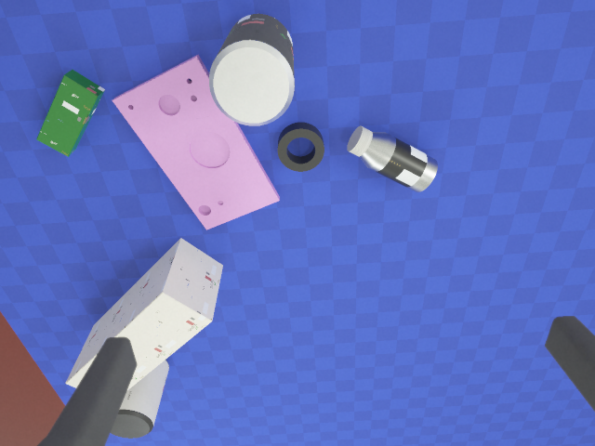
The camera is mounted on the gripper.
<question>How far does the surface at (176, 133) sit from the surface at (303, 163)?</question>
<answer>14 centimeters</answer>
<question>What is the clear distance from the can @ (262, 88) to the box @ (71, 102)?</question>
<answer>14 centimeters</answer>
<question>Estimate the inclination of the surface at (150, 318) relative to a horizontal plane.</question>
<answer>0 degrees</answer>
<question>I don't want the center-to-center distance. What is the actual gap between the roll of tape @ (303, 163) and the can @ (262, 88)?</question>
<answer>5 centimeters</answer>
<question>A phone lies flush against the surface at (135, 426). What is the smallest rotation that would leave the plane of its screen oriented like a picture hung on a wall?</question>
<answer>90 degrees</answer>
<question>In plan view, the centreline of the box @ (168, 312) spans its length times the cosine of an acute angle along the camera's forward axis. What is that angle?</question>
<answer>45 degrees</answer>
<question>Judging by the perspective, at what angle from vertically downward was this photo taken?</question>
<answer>35 degrees</answer>
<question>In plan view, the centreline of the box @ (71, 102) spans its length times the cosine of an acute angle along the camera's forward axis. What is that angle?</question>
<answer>38 degrees</answer>
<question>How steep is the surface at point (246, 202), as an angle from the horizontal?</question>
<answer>0 degrees</answer>
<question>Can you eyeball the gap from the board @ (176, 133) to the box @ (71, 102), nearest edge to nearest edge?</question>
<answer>1 centimeter</answer>
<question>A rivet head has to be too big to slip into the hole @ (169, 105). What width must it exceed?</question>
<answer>2 centimeters</answer>
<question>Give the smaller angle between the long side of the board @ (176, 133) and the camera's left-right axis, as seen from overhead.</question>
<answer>65 degrees</answer>
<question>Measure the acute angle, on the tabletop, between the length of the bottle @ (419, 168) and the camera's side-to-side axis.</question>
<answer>29 degrees</answer>
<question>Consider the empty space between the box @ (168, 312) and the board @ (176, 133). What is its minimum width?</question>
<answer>4 centimeters</answer>
